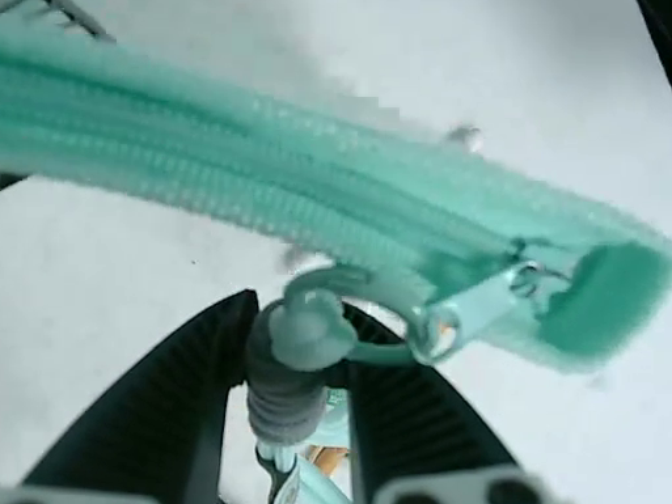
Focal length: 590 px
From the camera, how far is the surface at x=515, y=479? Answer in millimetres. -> The surface at x=515, y=479 appears at a camera distance of 85 millimetres.
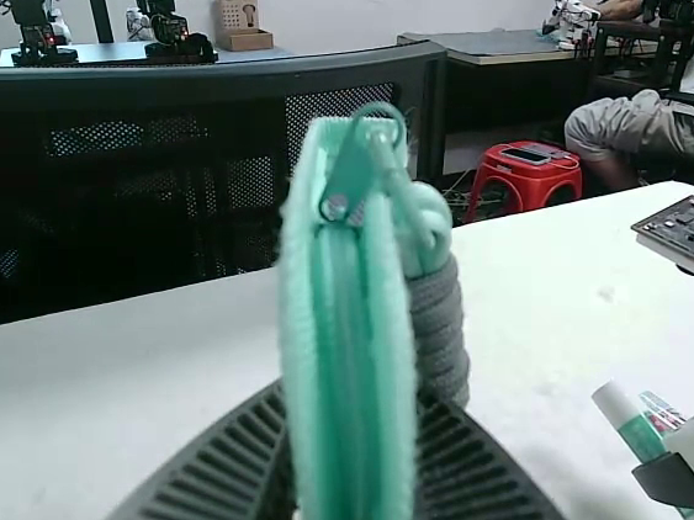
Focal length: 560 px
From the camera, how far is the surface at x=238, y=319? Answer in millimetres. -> The surface at x=238, y=319 appears at a camera distance of 442 millimetres.
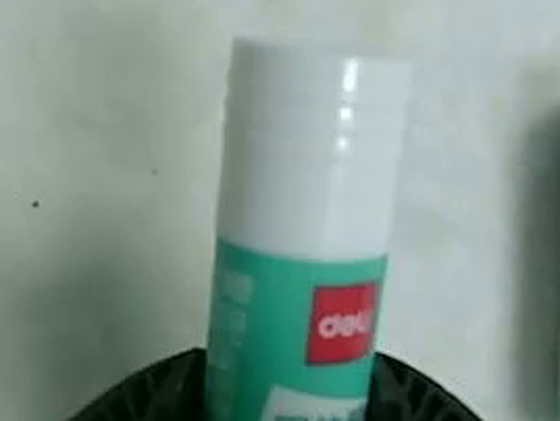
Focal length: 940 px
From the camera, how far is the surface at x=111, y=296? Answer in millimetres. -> The surface at x=111, y=296 appears at a camera distance of 151 millimetres.
